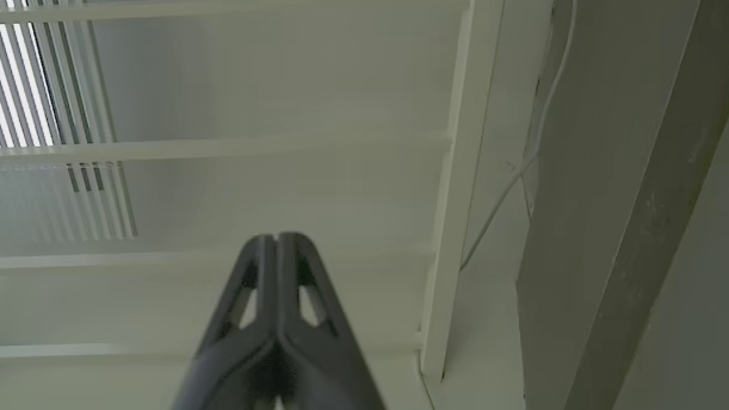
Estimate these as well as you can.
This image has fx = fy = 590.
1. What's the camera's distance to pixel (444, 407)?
Maybe 1066 millimeters.
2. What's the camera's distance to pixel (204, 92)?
Maybe 975 millimeters.
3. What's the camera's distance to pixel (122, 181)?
Maybe 964 millimeters.
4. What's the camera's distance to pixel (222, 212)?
Maybe 1081 millimeters.
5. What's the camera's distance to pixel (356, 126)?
Maybe 1046 millimeters.
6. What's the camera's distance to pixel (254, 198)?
Maybe 1082 millimeters.
